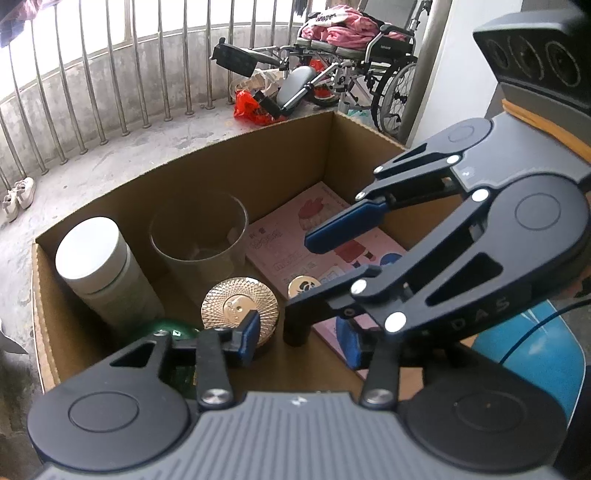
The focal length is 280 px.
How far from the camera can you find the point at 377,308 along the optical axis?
87 mm

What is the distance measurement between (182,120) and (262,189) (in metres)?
1.563

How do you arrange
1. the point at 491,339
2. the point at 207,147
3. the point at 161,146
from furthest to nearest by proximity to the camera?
the point at 161,146 > the point at 491,339 > the point at 207,147

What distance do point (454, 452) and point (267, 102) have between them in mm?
1111

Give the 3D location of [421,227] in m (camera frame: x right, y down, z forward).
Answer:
(0.125, -0.026, 0.262)

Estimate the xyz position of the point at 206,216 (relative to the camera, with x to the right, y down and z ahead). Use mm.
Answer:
(-84, -34, 239)

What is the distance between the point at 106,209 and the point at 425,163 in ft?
0.702

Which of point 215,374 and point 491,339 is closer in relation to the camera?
point 215,374

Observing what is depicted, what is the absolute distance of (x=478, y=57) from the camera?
715 millimetres

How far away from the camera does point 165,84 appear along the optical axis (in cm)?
131.5

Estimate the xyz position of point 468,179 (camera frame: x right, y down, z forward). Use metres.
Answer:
(0.067, -0.029, 0.091)

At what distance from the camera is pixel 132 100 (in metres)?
1.259

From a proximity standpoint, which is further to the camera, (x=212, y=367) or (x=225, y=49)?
(x=225, y=49)

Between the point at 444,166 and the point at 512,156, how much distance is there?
33mm

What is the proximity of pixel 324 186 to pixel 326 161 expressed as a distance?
3.2cm

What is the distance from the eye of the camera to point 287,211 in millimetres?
314

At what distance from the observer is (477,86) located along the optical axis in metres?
0.794

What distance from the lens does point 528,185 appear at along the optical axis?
0.066 m

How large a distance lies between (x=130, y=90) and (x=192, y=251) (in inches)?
64.29

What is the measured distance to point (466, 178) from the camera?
9.3 centimetres

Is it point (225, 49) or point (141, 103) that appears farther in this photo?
point (141, 103)

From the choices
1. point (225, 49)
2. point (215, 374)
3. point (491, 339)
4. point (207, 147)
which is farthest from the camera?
point (225, 49)

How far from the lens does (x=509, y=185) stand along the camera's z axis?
0.074m
